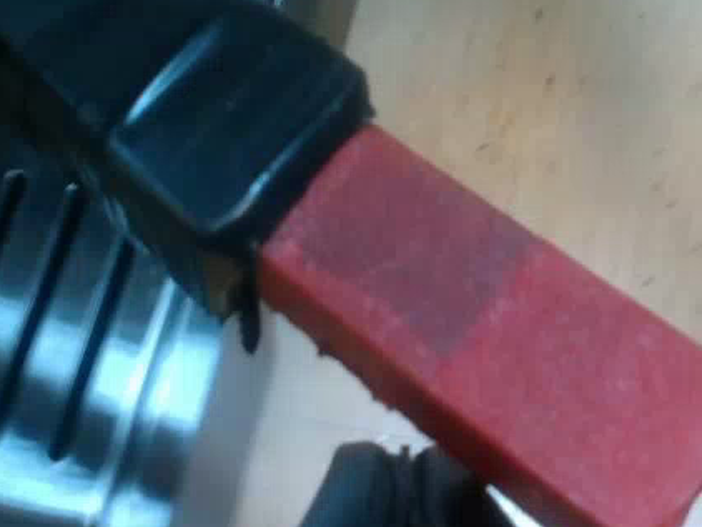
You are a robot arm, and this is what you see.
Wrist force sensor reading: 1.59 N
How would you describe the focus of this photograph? The photograph is somewhat blurry and lacks fine detail.
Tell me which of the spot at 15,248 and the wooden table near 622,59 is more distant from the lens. Of the spot at 15,248 and the wooden table near 622,59, the more distant from the viewpoint is the wooden table near 622,59.
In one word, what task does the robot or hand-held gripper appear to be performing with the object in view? Grasping
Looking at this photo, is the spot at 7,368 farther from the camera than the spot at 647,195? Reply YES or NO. NO
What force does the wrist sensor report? The wrist sensor reports a force of 1.59 N.
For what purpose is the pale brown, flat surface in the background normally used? It is normally used to support objects placed upon it.
